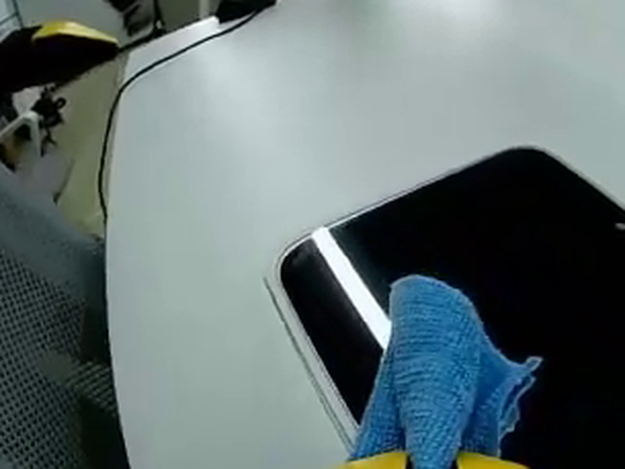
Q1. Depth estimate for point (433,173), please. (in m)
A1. 0.220 meters

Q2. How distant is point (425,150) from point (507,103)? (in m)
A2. 0.080 meters

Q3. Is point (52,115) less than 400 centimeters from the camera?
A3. yes

